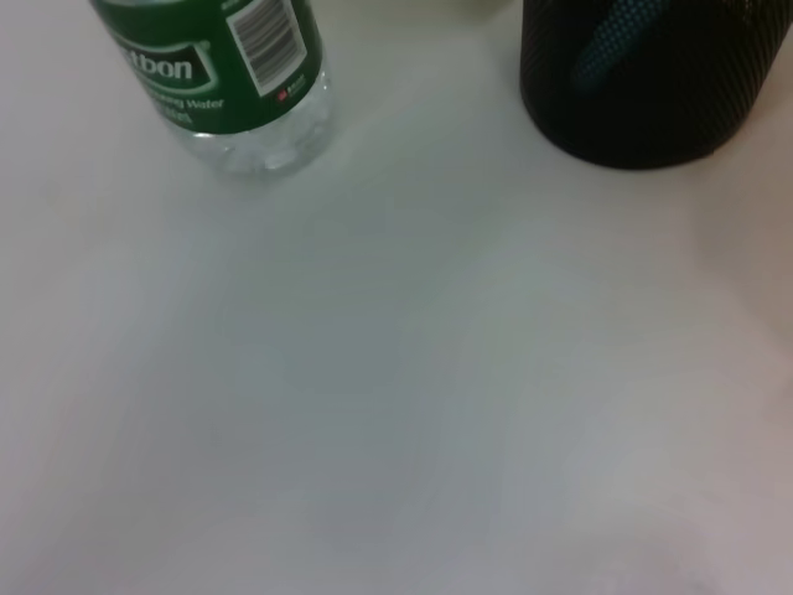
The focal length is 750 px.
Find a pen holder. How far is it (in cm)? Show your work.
Location: (635, 83)
Edge pixels: (521, 84), (761, 84)
Apparent span = 761 - 521 = 240 px
Actual span ≈ 7.4 cm
Depth = focal length × actual span / apparent span = 750 × 7.4 / 240 = 23.1 cm
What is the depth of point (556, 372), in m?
0.225
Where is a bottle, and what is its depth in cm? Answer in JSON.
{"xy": [232, 73], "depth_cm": 22.1}
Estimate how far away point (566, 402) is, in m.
0.221
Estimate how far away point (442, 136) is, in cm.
26.7
